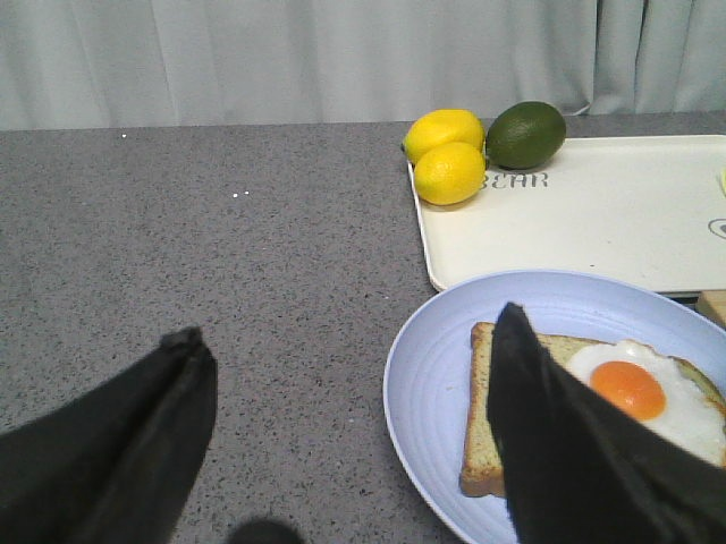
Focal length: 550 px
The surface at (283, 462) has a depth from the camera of 0.316 metres.
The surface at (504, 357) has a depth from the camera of 0.109 metres.
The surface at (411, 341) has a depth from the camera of 0.359 metres.
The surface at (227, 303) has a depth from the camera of 0.431 metres.
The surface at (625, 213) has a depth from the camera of 0.519 metres.
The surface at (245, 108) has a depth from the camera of 0.699 metres.
